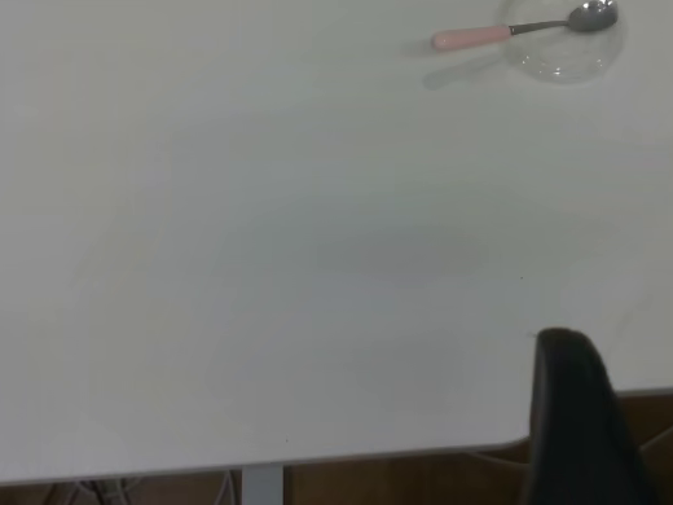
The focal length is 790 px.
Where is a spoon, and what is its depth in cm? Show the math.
Pixel: (594, 16)
Edge pixels: (436, 49), (618, 10)
Span in pixels = √((618 − 436)² + (49 − 10)²) = 186 px
Real span ≈ 13.4 cm
Distance = focal length × real span / span in pixels = 790 × 13.4 / 186 = 56.9 cm
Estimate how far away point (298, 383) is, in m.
0.466
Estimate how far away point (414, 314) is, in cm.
48.2
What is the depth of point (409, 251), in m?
0.500
